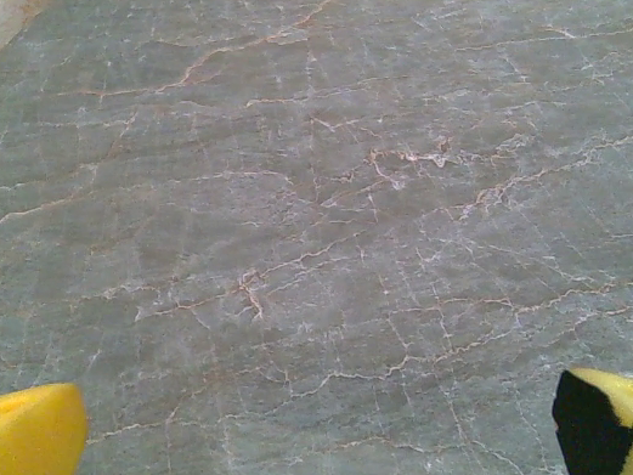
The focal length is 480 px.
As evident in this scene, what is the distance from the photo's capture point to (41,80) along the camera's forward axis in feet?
0.967

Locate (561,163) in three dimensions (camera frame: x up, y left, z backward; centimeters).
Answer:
(3.4, -11.4, -22.1)

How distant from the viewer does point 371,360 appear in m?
0.171

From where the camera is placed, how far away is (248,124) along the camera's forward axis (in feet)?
0.833

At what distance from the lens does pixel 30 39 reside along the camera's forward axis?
33.0 cm

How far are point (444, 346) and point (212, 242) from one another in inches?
4.11

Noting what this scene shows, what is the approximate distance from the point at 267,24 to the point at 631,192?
23.6 cm

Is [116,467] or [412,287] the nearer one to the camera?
[116,467]

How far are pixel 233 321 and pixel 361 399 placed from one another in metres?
0.056

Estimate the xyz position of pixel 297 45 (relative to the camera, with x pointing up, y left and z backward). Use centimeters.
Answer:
(12.1, 1.2, -29.6)

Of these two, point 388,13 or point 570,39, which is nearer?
point 570,39

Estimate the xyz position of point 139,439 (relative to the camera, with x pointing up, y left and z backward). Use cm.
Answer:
(-6.7, 5.9, -16.1)

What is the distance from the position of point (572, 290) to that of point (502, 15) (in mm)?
204

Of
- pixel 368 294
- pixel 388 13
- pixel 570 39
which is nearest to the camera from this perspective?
pixel 368 294

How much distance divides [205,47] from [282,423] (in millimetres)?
241

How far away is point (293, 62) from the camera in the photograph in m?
0.285

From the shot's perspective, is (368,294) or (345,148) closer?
(368,294)

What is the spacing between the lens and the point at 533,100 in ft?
0.815

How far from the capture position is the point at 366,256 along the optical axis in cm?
19.8

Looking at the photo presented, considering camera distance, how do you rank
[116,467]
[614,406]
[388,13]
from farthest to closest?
[388,13]
[116,467]
[614,406]

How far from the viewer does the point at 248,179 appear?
22.9 cm

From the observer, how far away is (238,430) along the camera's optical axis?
0.526 ft

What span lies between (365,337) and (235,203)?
0.088 metres
